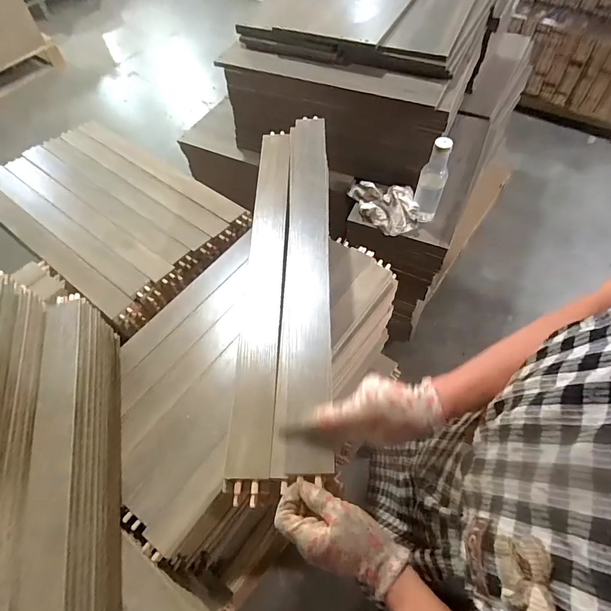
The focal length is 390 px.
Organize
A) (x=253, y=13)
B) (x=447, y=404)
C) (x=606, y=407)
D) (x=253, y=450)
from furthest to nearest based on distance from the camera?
(x=253, y=13), (x=253, y=450), (x=447, y=404), (x=606, y=407)

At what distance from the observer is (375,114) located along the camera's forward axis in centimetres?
95.5

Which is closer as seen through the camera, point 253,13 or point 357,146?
point 357,146

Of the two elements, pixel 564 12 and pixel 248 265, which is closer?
pixel 248 265

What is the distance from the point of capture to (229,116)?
48.74 inches

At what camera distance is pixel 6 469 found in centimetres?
43.8

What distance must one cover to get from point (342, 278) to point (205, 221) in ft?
1.16

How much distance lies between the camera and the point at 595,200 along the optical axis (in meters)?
1.73

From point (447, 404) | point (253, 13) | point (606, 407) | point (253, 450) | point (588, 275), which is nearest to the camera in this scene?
point (606, 407)

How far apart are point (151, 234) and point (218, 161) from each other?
1.420 feet

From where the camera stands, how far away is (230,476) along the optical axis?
44.0 centimetres

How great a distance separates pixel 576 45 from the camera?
1.76 metres

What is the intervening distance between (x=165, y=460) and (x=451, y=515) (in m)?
0.45

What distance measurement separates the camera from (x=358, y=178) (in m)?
1.10

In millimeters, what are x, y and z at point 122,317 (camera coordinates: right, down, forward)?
(-374, 27, 795)

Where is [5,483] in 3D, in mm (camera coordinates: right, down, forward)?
(-348, 207, 434)

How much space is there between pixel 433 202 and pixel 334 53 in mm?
417

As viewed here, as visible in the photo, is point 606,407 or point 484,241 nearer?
point 606,407

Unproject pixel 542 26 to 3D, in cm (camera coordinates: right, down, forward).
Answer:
(96.9, -113.3, 169.8)

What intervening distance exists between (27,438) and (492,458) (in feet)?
1.74

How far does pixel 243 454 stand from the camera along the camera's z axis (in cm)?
45.6

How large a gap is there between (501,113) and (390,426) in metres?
1.26

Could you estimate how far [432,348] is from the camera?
4.570 ft
